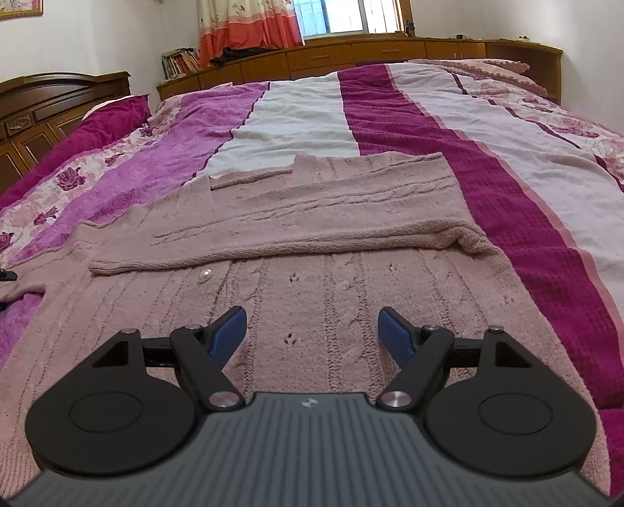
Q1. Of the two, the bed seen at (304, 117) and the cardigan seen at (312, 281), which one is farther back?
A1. the bed

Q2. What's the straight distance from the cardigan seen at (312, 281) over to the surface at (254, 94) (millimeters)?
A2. 1044 millimeters

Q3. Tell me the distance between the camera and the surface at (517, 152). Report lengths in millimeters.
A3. 325 millimeters

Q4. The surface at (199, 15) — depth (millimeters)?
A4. 1970 millimeters

